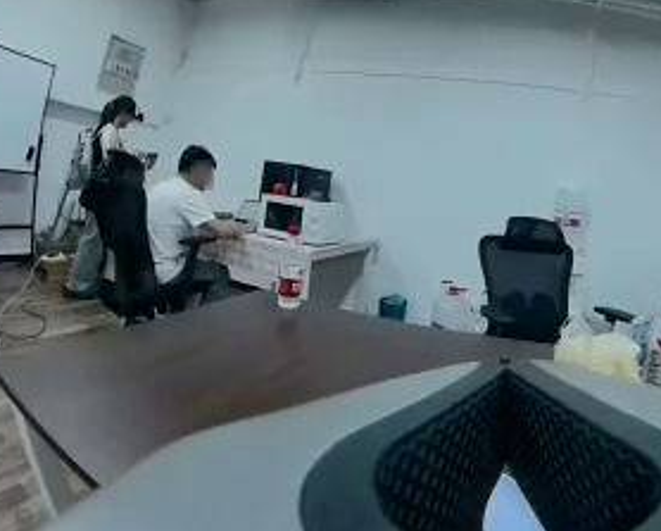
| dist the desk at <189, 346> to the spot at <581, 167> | 2.9 m |
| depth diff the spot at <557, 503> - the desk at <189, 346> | -0.8 m |
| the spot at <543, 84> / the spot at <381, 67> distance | 1.6 m |
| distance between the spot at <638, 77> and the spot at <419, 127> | 2.1 m |
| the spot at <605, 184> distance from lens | 2.3 m |
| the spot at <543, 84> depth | 2.4 m |
